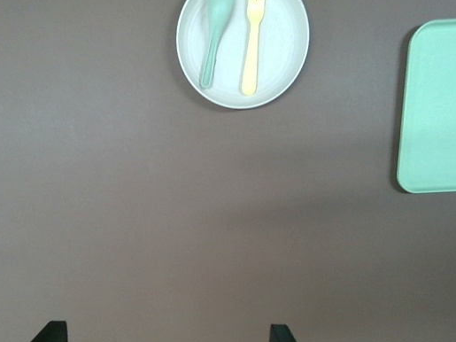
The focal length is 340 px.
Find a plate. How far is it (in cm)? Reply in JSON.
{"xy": [434, 152], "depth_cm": 56.8}
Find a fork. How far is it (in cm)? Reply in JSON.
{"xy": [250, 76], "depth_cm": 53.8}
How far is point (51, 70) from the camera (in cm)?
53.9
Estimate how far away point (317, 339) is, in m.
0.647
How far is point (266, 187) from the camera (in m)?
0.583
